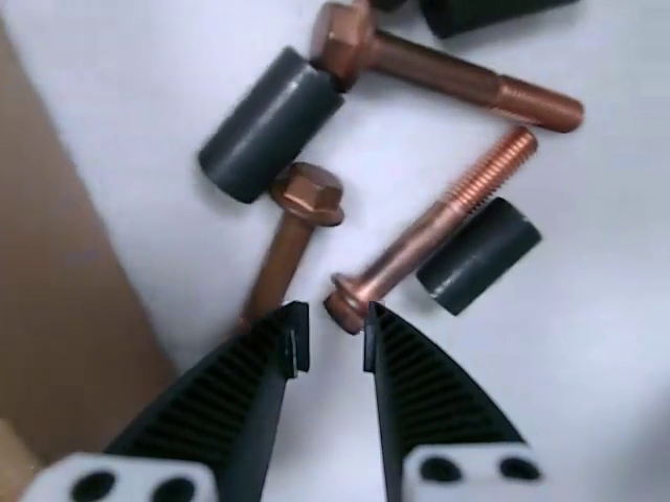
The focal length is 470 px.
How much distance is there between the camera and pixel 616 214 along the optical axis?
16.0cm

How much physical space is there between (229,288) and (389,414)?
0.079 meters

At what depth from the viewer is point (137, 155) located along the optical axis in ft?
0.436

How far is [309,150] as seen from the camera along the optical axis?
138mm

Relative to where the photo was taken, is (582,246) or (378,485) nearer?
(582,246)

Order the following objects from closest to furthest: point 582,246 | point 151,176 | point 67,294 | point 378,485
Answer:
1. point 67,294
2. point 151,176
3. point 582,246
4. point 378,485

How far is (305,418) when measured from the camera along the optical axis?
0.185 metres

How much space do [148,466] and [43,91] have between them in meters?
0.100

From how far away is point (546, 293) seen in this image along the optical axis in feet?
0.558

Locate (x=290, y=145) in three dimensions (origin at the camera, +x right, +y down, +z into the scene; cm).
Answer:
(-1.1, -2.7, 12.1)

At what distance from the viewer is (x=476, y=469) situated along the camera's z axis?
0.245ft

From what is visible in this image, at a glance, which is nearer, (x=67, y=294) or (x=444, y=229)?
(x=67, y=294)

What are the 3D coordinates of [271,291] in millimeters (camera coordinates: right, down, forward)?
(-20, 13, 146)

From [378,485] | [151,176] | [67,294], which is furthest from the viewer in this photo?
[378,485]

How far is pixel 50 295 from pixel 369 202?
0.290 feet

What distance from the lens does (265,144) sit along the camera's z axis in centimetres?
11.9

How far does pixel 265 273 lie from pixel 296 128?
0.048m

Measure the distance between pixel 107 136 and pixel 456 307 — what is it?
113 millimetres

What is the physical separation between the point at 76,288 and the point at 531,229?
0.407 ft

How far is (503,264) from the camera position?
0.144 meters

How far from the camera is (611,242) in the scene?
0.538 feet

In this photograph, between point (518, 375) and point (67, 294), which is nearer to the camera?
point (67, 294)

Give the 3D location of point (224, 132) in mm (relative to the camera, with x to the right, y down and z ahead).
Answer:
(-28, -30, 119)
